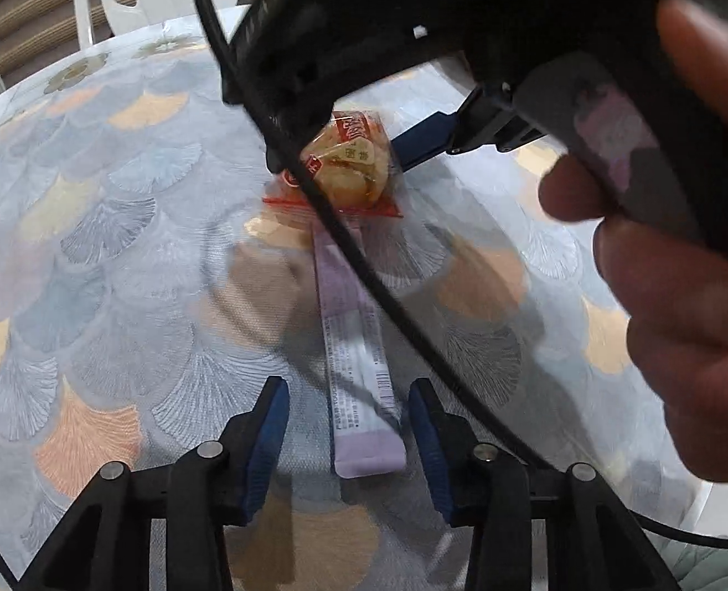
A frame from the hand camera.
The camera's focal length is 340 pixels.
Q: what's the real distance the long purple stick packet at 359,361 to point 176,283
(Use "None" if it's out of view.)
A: 3.2in
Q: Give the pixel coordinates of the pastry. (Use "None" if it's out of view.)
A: 350,162
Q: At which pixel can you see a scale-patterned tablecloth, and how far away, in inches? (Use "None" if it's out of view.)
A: 90,273, 4.6in
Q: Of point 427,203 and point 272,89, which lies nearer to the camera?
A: Point 272,89
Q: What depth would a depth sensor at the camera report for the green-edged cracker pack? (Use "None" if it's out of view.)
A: None
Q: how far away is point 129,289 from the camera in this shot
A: 4.7in
